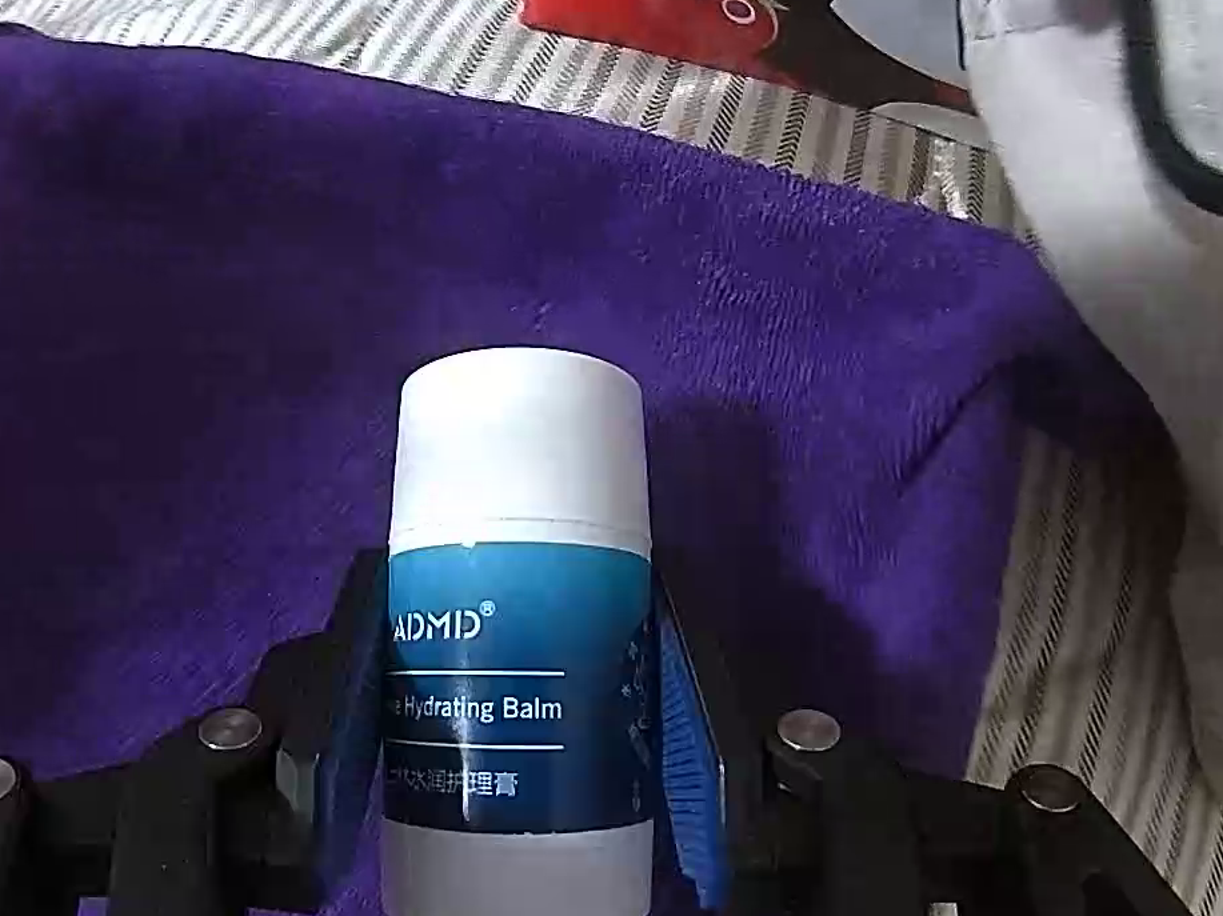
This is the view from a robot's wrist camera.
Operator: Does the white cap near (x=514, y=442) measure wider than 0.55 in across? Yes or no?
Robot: yes
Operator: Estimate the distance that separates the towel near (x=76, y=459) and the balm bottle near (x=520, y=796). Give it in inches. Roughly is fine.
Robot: 5
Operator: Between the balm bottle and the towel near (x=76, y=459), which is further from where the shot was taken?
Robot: towel
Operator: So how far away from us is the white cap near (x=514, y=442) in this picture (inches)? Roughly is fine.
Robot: 4
